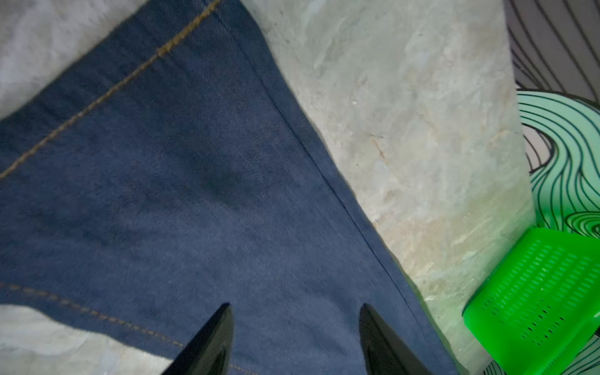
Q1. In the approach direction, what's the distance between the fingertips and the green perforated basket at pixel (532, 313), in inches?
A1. 4.9

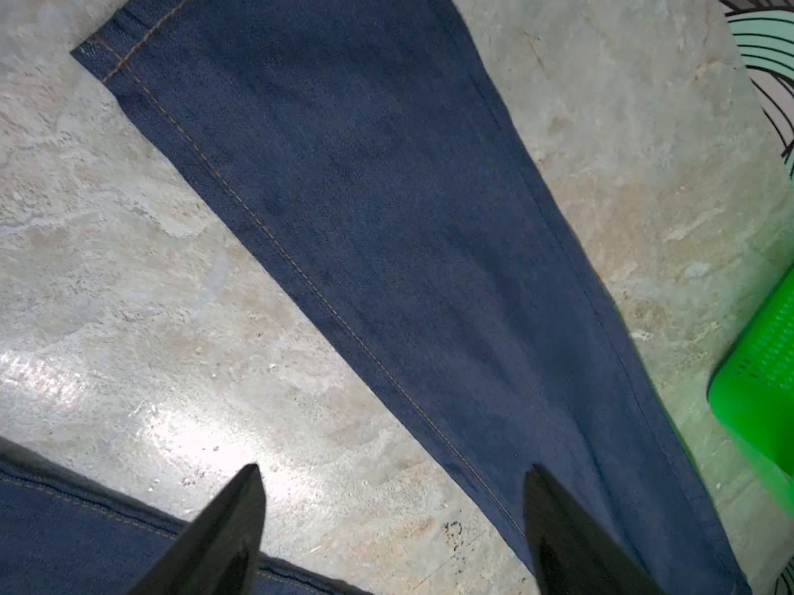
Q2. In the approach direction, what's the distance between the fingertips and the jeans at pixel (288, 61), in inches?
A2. 6.0

